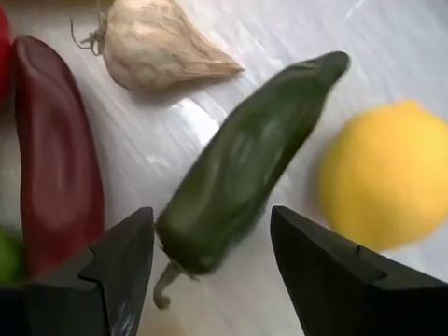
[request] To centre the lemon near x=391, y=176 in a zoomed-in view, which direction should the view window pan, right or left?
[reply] right
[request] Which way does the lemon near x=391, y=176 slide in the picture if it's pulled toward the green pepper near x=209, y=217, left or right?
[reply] left
